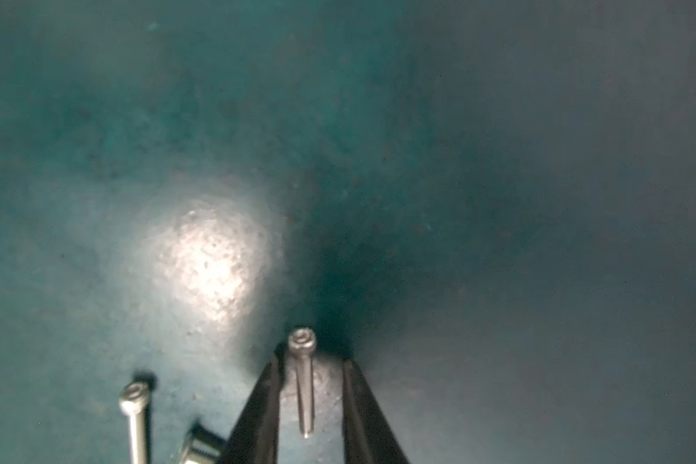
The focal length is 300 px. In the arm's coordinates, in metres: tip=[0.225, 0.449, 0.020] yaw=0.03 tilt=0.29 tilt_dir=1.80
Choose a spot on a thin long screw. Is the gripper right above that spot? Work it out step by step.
Thin long screw: pixel (304, 385)
Going straight down, the gripper lands at: (302, 379)
Offset right in the image ≈ 0.001 m
Offset up in the image ≈ -0.002 m
Image right, in the arm's axes = (cos(yaw), sin(yaw)) = (cos(0.03), sin(0.03)) = (1.000, 0.030)
Image up, in the arm's axes = (-sin(yaw), cos(yaw)) = (-0.030, 1.000)
Move = offset right × image right + offset up × image up = 0.001 × (1.000, 0.030) + (-0.002) × (-0.030, 1.000) = (0.001, -0.002) m
New position = tip + move = (0.225, 0.449) + (0.001, -0.002) = (0.226, 0.447) m
Distance to move = √(0.001² + (-0.002)²) = 0.002 m
Lined up (within 0.02 m)? 0.002 < 0.02, so yes
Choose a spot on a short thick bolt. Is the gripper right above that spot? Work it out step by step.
Short thick bolt: pixel (197, 456)
Going straight down, the gripper lands at: (302, 379)
Offset right in the image ≈ -0.036 m
Offset up in the image ≈ -0.027 m
Image right, in the arm's axes = (cos(yaw), sin(yaw)) = (cos(0.03), sin(0.03)) = (1.000, 0.030)
Image up, in the arm's axes = (-sin(yaw), cos(yaw)) = (-0.030, 1.000)
Move = offset right × image right + offset up × image up = -0.036 × (1.000, 0.030) + (-0.027) × (-0.030, 1.000) = (-0.035, -0.028) m
New position = tip + move = (0.225, 0.449) + (-0.035, -0.028) = (0.190, 0.421) m
Distance to move = √((-0.035)² + (-0.028)²) = 0.045 m
Lined up (within 0.02 m)? 0.045 ≥ 0.02, so no
